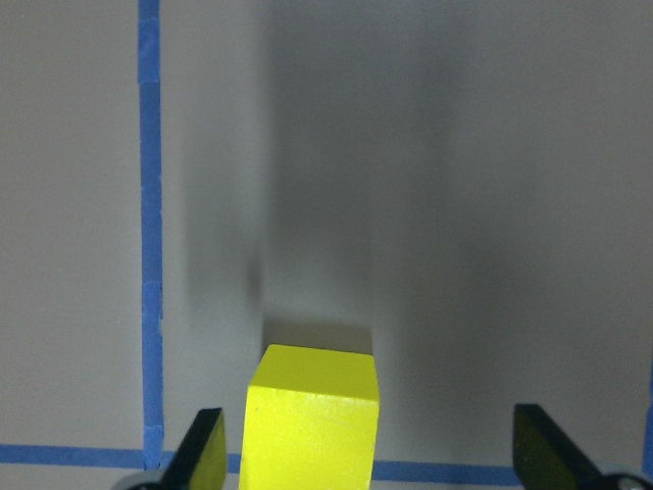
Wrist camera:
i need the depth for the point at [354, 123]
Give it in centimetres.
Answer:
About 20.8 cm from the camera.
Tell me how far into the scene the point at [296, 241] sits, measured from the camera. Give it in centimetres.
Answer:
The depth is 21.4 cm.
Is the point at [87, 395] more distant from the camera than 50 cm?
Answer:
Nope.
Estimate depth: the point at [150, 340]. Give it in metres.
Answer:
It's 0.220 m away.
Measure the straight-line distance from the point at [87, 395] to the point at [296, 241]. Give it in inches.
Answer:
~4.9 in
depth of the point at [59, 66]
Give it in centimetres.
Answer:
The point at [59, 66] sits about 20.7 cm away.
